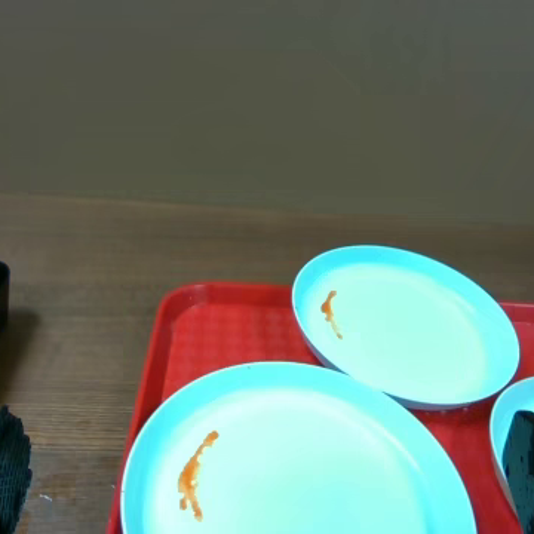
If I want the fingers aimed exactly at the smeared plate at 322,462, how do I shift them without going forward?
1. 3.4 centimeters to the right, 16.1 centimeters down 2. 3.4 centimeters to the left, 16.1 centimeters down 3. 3.4 centimeters to the left, 16.1 centimeters up 4. 3.4 centimeters to the right, 16.1 centimeters up
1
I need to line up with the tray at 224,327. How far sideways?
1. 3.5 centimeters to the right 2. 3.5 centimeters to the left
2
After going 6 centimeters forward, am I still short of the smeared plate at 322,462?
1. No 2. Yes
2
Give the along-axis distance from the fingertip plane to the tray at 224,327.
1. 26.7 centimeters 2. 16.9 centimeters
1
